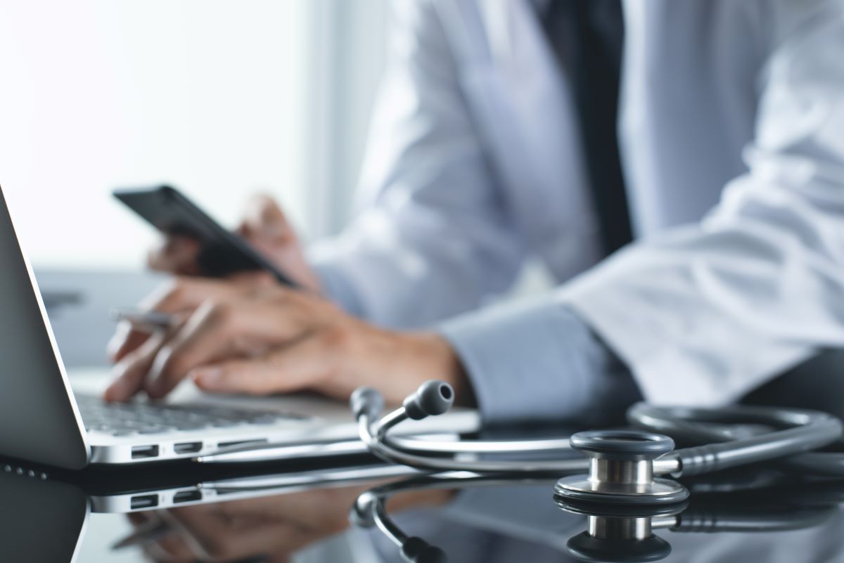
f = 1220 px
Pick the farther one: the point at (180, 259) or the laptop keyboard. the point at (180, 259)
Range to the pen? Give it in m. 0.645 meters
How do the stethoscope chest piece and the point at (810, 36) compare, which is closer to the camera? the stethoscope chest piece
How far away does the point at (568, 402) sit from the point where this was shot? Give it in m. 0.640 meters
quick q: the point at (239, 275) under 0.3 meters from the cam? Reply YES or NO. NO
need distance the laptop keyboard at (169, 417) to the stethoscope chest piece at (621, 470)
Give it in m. 0.208 meters
